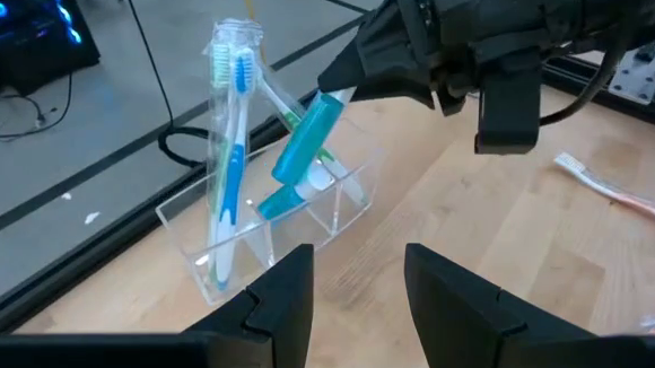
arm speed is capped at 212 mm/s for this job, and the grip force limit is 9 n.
Compared to the short blue tube at column 287, row 200, how much farther from the lens is the point at column 33, row 254?

Something like 0.942 m.

depth from camera for the point at column 605, row 147

0.447 m or so.

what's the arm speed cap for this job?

the arm speed is capped at 212 mm/s.

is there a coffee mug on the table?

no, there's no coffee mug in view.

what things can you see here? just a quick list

toothbrushes, teal and white tubes, clear holder, robot arm, cables

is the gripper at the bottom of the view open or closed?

it's open, with a clear gap between its two black fingers.

the depth at the point at column 297, row 75?

It's 2.062 m away.

